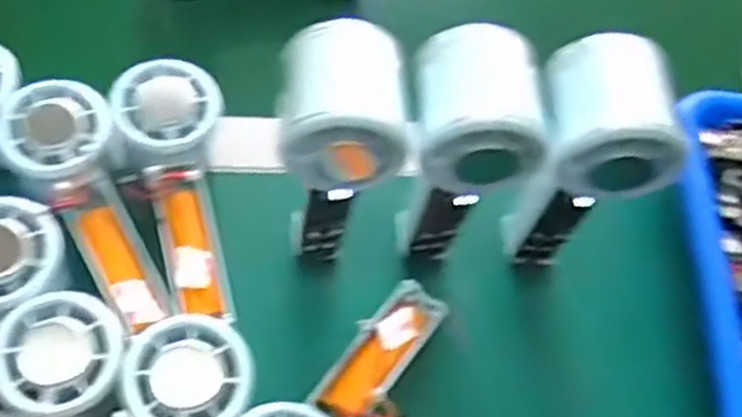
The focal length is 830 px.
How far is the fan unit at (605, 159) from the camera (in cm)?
42.6
